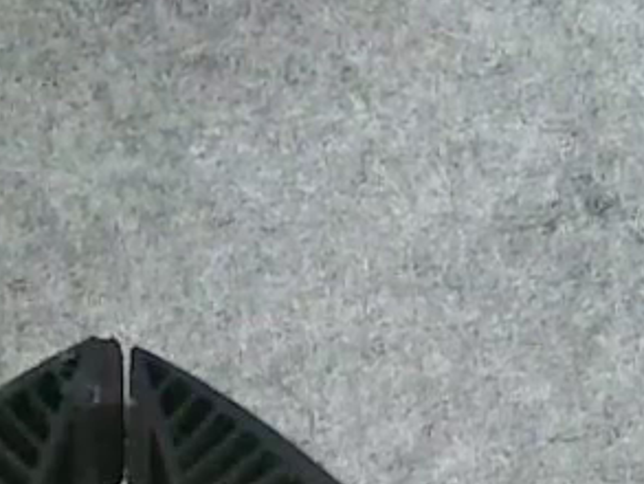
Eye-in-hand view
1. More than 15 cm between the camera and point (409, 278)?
Yes.
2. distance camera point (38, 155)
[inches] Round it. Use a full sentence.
Point (38, 155) has a depth from the camera of 10 in.
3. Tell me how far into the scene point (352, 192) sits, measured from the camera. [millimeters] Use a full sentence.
The distance from the camera to point (352, 192) is 294 mm.
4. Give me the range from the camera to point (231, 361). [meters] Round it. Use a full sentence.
The estimated depth of point (231, 361) from the camera is 0.29 m.
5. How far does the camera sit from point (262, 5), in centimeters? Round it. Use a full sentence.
The camera is separated from point (262, 5) by 27 cm.
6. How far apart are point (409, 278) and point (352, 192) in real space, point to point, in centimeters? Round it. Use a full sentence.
The vector from point (409, 278) to point (352, 192) has a length of 3 cm.
